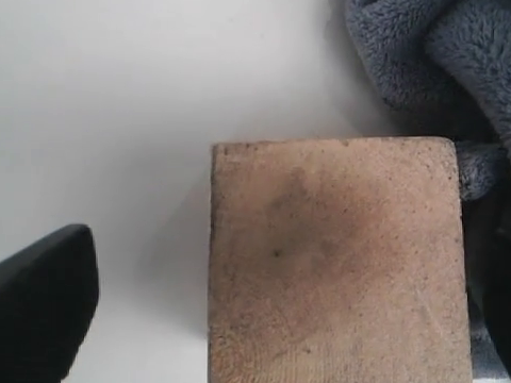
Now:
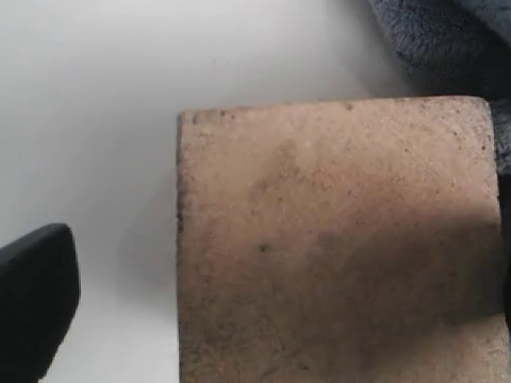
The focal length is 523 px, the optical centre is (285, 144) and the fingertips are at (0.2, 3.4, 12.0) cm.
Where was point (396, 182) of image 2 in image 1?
[382, 203]
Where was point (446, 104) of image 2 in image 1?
[421, 143]
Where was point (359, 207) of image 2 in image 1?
[352, 222]
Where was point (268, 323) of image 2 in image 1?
[280, 314]
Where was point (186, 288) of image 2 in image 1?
[216, 285]
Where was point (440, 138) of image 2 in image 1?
[416, 170]
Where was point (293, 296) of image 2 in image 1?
[299, 292]
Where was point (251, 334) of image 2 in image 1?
[266, 323]
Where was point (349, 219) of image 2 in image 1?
[345, 232]
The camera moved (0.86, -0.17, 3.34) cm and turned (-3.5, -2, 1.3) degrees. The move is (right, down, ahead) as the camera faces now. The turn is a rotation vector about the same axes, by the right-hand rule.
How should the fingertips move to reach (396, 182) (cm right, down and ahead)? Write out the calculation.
In image 1: (382, 203)
Lens distortion: small
Without the rotation = (382, 203) rotated by (3.5, 2, -1.3) degrees = (401, 169)
Parallax in y = 169 - 182 = -13 px
Pixels from centre = 169 - 144 = 25 px
Depth = (focal length * move down - pixels from centre * move ahead) / parallax = (523 * (-0.17) - 25 * 3.34) / (-13) = (-88.91 - 83.5) / (-13) = -172.41 / (-13) = 13.3 cm
Right of the camera = (x - centre x) * depth / focal length = (396 - 285) * 13.3 / 523 = 2.8 cm
Down from the camera = (y - centre y) * depth / focal length = (182 - 144) * 13.3 / 523 = 1.0 cm
From the fingertips = (right, down, depth) - fingertips = (2.8, 1.0, 13.3) - (0.2, 3.4, 12.0) = (2.6, -2.4, 1.3) cm
Would closing now pinch that exact spot? no
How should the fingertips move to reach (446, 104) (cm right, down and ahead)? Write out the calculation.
In image 1: (421, 143)
Lens distortion: small
Without the rotation = (421, 143) rotated by (3.5, 2, -1.3) degrees = (441, 108)
Parallax in x = 441 - 446 = -5 px, too small to triangulate
Depth: about 12.8 cm
Right of the camera = (x - centre x) * depth / focal length = (446 - 285) * 12.8 / 523 = 3.9 cm
Down from the camera = (y - centre y) * depth / focal length = (104 - 144) * 12.8 / 523 = -1.0 cm
From the fingertips = (right, down, depth) - fingertips = (3.9, -1.0, 12.8) - (0.2, 3.4, 12.0) = (3.7, -4.4, 0.8) cm
Would closing now pinch that exact spot? no
